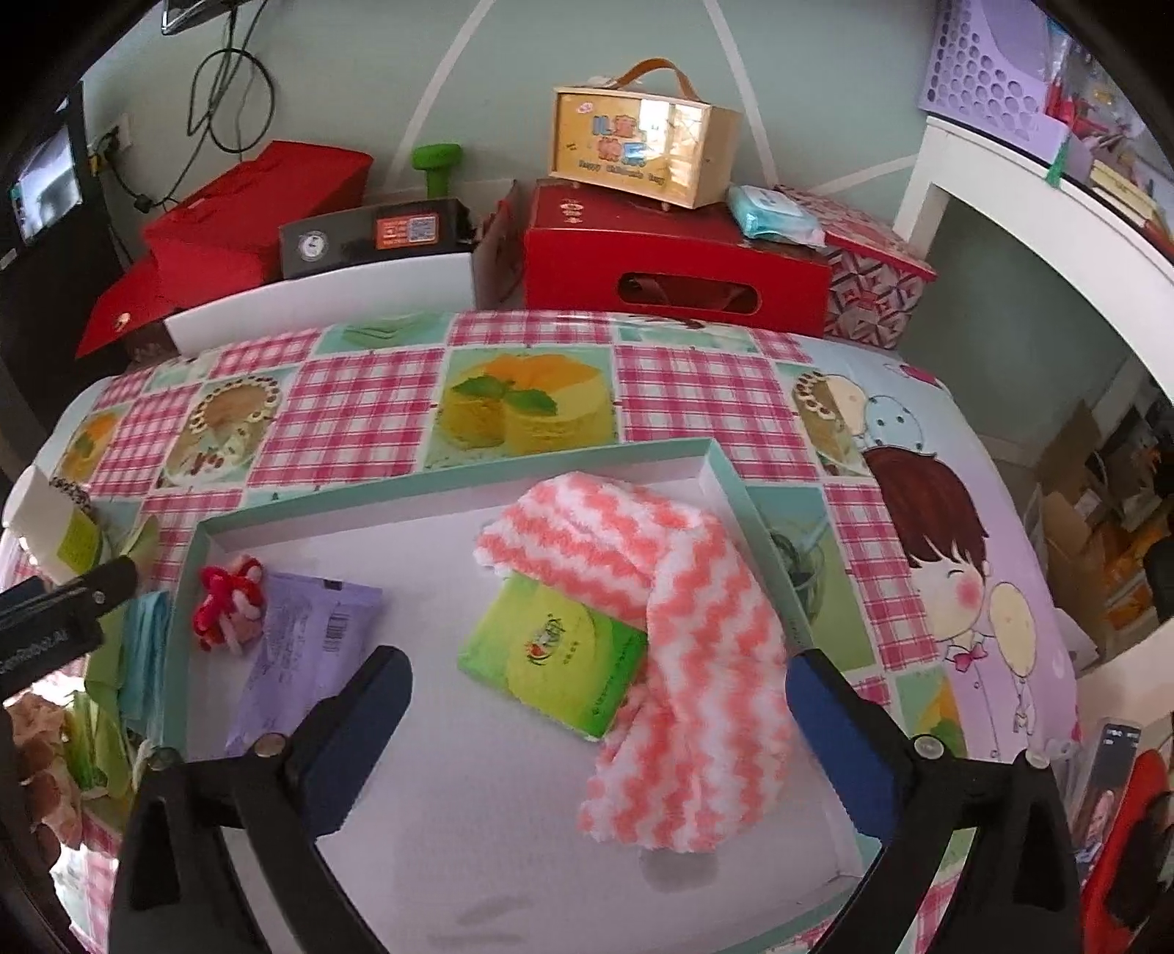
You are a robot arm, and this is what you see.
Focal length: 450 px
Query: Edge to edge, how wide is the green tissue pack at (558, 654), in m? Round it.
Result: about 0.06m
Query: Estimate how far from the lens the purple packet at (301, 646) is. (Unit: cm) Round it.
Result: about 17cm
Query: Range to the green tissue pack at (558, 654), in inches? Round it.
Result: about 6in
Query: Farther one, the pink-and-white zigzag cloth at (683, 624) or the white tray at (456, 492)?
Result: the white tray
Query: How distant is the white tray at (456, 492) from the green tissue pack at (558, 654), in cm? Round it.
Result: about 10cm
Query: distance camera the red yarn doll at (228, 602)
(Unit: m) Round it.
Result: about 0.16m
